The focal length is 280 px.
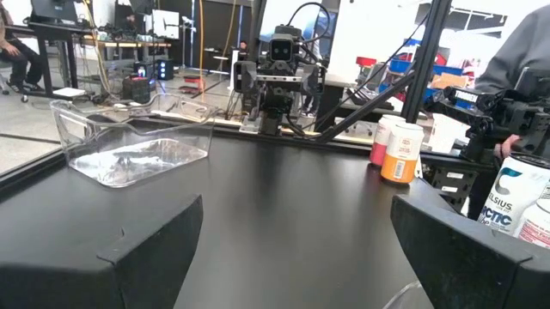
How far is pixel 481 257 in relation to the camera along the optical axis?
0.068 m

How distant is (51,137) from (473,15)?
538.0 cm

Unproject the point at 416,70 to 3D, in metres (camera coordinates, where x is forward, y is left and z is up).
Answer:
(0.686, -0.345, 0.214)

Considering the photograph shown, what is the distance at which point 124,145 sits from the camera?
44.6 cm

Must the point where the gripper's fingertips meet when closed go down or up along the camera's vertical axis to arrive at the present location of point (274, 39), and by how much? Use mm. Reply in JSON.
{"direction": "up", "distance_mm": 258}

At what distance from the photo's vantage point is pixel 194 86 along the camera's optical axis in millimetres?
4332

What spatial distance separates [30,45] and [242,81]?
14.248 feet

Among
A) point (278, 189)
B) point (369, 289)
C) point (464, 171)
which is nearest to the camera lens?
point (369, 289)

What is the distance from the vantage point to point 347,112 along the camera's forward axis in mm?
1047

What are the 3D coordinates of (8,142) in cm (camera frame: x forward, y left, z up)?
(273.1, 266.7, 14.9)

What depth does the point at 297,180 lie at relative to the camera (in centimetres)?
58.0

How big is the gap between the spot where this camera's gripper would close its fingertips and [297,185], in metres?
0.450

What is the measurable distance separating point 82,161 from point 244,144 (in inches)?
14.69

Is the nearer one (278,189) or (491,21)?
(278,189)

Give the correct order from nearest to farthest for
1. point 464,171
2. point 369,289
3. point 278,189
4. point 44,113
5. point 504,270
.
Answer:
point 504,270 → point 369,289 → point 278,189 → point 464,171 → point 44,113

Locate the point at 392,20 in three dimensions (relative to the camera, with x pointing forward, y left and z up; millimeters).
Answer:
(3202, -1332, 1589)

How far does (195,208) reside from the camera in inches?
3.75

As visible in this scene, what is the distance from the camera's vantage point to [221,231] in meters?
0.386

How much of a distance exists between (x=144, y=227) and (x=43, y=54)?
15.527 ft

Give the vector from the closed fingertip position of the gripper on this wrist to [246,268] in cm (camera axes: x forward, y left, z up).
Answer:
(21.8, 4.7, -11.2)

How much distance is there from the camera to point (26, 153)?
254.0 centimetres

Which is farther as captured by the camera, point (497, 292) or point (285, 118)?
point (285, 118)

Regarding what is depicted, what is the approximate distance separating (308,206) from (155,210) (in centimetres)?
24.6

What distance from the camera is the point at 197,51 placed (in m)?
4.178

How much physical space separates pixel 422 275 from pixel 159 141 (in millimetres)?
488

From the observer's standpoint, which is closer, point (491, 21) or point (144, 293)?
point (144, 293)

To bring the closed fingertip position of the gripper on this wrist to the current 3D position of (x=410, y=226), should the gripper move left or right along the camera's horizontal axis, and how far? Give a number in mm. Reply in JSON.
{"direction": "right", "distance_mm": 37}
